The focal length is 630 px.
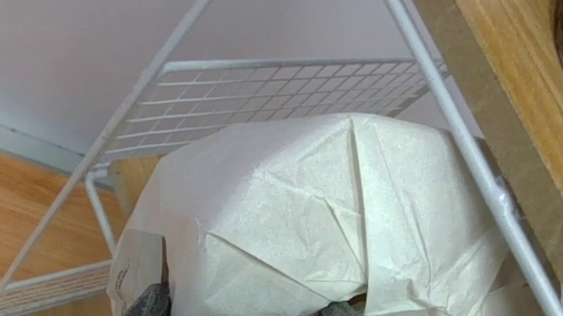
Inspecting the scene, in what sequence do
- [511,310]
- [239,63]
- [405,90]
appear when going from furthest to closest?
[405,90], [239,63], [511,310]

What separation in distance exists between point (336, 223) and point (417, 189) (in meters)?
0.020

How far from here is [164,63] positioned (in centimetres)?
21.2

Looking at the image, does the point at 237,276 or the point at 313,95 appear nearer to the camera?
the point at 237,276

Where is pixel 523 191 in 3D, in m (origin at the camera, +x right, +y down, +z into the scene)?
(0.047, 0.007, 0.124)

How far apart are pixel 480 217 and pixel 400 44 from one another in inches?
12.89

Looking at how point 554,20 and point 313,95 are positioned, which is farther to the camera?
point 313,95

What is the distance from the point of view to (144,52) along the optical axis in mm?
471

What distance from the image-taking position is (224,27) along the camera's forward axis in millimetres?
450

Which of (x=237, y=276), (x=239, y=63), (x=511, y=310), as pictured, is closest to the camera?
(x=237, y=276)

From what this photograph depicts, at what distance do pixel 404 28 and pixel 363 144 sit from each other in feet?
0.092

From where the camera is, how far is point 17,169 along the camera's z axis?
0.504 metres

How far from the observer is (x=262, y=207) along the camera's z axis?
4.95 inches

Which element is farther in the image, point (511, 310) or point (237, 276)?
point (511, 310)

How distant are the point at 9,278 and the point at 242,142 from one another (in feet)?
0.896

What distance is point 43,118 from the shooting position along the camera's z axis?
534mm

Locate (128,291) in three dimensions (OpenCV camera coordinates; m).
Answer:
(-0.038, 0.033, 0.153)

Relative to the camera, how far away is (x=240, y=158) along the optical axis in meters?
0.136

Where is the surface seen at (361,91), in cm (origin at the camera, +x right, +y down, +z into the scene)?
(3.9, -3.3, 31.9)

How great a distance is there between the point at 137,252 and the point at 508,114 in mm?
89

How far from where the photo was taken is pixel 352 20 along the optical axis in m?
0.440

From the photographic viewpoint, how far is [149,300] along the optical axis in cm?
12.6

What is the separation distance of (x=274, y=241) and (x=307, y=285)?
0.036ft
